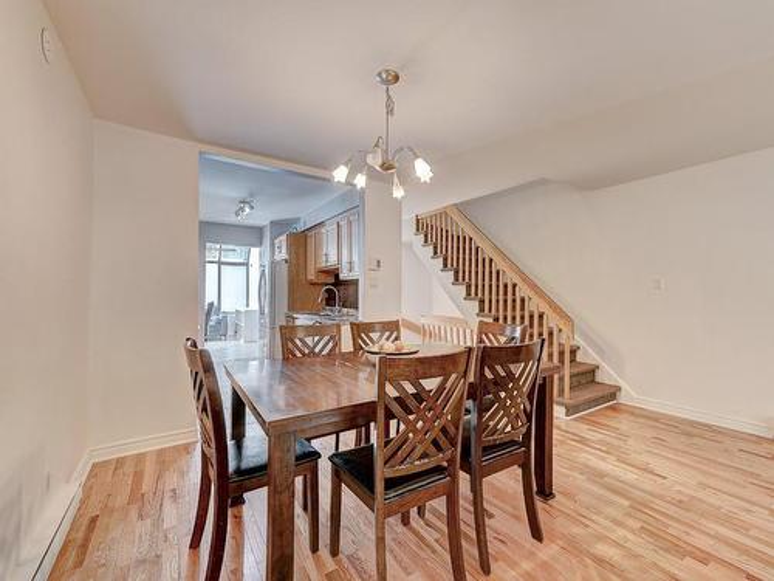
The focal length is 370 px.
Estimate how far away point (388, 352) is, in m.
2.12
